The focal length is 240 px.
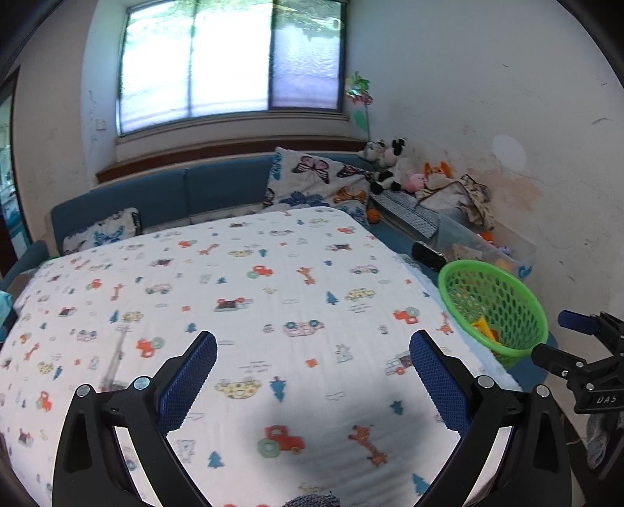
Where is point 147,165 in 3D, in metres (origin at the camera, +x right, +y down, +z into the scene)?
(-1.088, -0.668, 1.222)

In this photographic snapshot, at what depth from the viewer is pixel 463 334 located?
0.962ft

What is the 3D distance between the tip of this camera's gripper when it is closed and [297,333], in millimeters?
181

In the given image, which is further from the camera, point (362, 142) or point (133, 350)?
point (362, 142)

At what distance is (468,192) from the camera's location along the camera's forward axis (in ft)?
2.897

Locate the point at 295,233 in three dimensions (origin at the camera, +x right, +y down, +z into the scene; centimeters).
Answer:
(-3.5, -7.2, 53.9)

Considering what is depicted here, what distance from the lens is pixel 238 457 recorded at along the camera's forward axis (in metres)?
0.165

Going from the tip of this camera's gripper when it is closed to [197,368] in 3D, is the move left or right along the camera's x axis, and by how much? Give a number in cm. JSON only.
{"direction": "left", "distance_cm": 4.7}

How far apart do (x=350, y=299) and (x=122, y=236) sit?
1215mm

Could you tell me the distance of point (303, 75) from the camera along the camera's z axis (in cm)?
163.0

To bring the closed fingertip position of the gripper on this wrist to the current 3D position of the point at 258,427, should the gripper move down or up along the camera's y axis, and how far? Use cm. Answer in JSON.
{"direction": "down", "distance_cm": 12.5}

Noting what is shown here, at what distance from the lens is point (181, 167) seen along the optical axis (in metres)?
1.153

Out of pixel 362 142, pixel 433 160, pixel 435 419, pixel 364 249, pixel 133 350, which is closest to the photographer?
pixel 435 419

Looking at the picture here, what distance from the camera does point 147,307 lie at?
320 mm

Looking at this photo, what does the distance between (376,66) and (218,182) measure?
1.474 metres

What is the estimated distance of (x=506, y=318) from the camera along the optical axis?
16.52 inches

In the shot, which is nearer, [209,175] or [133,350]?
[133,350]

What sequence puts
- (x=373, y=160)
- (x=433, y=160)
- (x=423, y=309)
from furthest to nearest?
(x=373, y=160) → (x=433, y=160) → (x=423, y=309)

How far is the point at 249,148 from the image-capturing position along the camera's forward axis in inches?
56.14

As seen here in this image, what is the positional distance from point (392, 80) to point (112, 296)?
1.863m

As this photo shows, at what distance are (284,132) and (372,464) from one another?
83.38 inches

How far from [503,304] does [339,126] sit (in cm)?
202.8

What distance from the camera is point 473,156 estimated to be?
89.7cm

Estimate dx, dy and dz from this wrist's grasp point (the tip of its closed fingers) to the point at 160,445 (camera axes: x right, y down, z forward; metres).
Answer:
(-0.038, 0.010, -0.092)

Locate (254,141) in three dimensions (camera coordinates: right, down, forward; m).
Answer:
(-0.378, -0.824, 1.418)

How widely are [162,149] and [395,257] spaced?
1.950 metres

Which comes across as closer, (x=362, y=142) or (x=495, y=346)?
(x=495, y=346)
